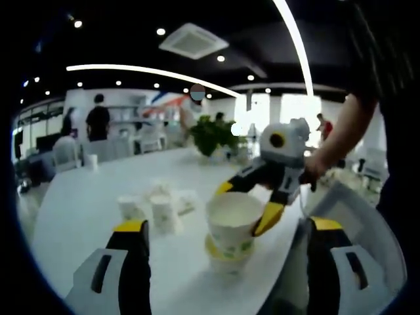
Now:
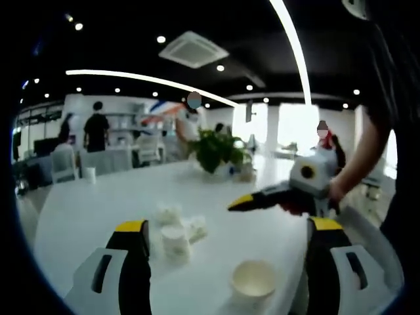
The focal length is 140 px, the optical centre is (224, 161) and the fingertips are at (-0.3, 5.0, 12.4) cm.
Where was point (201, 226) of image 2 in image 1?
[191, 201]
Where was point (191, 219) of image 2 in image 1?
[182, 192]
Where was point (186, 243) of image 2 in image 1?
[173, 211]
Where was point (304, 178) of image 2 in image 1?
[274, 147]
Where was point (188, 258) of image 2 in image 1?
[175, 226]
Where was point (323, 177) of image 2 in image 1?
[294, 144]
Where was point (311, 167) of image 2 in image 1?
[280, 135]
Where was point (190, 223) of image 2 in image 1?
[181, 197]
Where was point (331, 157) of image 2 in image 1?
[302, 123]
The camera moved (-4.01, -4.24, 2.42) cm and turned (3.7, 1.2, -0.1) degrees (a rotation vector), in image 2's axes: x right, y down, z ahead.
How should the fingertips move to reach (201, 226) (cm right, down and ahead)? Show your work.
Same point in image 1: (191, 201)
Lens distortion: too large to triangulate
Depth ≈ 34.4 cm
Right of the camera ≈ -6.1 cm
Down from the camera ≈ 17.5 cm
Offset = (right, down, depth) − fingertips = (-6.1, 17.5, 34.4) − (-0.3, 5.0, 12.4) = (-5.8, 12.5, 22.0) cm
Is that point where the fingertips would close? no
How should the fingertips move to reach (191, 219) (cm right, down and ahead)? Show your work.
Same point in image 1: (182, 192)
Lens distortion: too large to triangulate
Depth ≈ 34.1 cm
Right of the camera ≈ -8.6 cm
Down from the camera ≈ 15.4 cm
Offset = (right, down, depth) − fingertips = (-8.6, 15.4, 34.1) − (-0.3, 5.0, 12.4) = (-8.3, 10.4, 21.7) cm
Is that point where the fingertips would close? no
